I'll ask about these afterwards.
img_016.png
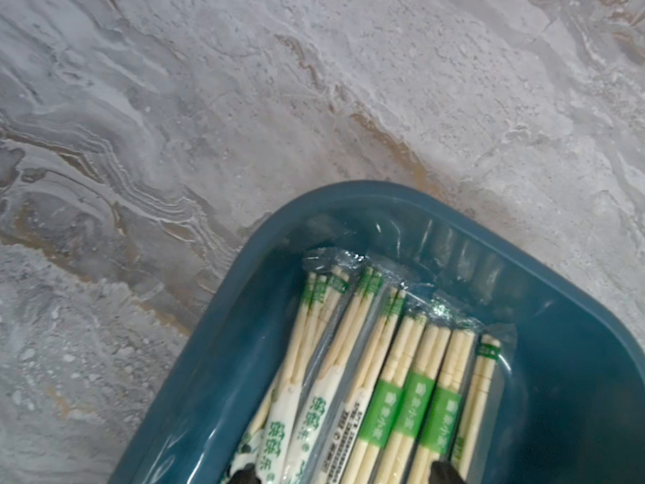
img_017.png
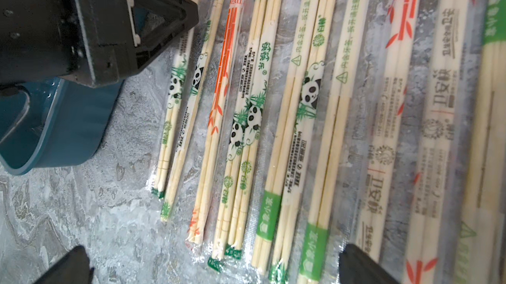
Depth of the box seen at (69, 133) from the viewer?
0.237 meters
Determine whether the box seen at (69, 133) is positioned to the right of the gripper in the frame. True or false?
False
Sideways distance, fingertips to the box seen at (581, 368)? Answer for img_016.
0.098 meters to the right
